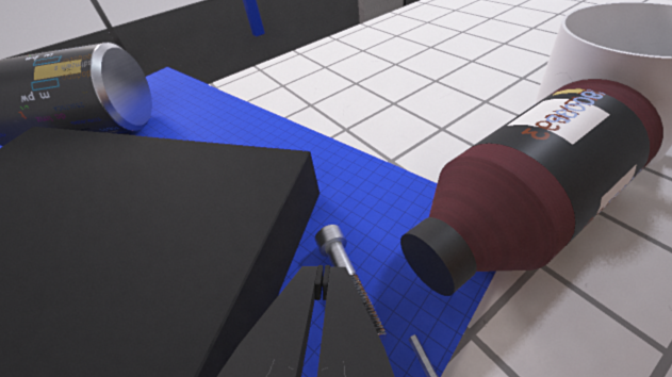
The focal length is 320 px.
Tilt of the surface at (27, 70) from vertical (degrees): 63
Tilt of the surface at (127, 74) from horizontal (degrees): 90
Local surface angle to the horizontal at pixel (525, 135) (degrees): 11
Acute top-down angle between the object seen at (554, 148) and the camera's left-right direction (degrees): 35
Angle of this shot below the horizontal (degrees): 46
